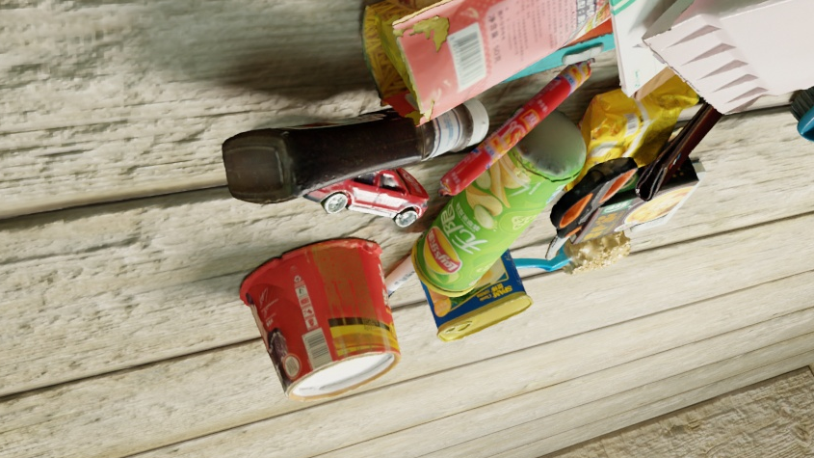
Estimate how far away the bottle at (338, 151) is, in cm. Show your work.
Opposite edges: (225, 170), (488, 132)
True span across the line of sight: about 17.3 cm
Span in pixels = sqrt((488 - 225)^2 + (170 - 132)^2) = 266 px
Focal length: about 880 px
Distance from the camera = focal length * true span / span in pixels = 880 * 17.3 / 266 = 57.2 cm
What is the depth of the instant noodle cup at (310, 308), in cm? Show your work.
Opposite edges: (299, 247), (355, 388)
True span across the line of sight: about 14.1 cm
Span in pixels = sqrt((355 - 299)^2 + (388 - 247)^2) = 152 px
Distance from the camera = focal length * true span / span in pixels = 880 * 14.1 / 152 = 81.6 cm
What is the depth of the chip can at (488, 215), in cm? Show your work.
Opposite edges: (572, 122), (424, 283)
True span across the line of sight: about 18.8 cm
Span in pixels = sqrt((572 - 424)^2 + (283 - 122)^2) = 219 px
Distance from the camera = focal length * true span / span in pixels = 880 * 18.8 / 219 = 75.5 cm
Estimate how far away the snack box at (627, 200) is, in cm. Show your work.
Opposite edges: (571, 242), (702, 164)
True span across the line of sight: about 15.3 cm
Span in pixels = sqrt((702 - 571)^2 + (242 - 164)^2) = 152 px
Distance from the camera = focal length * true span / span in pixels = 880 * 15.3 / 152 = 88.6 cm
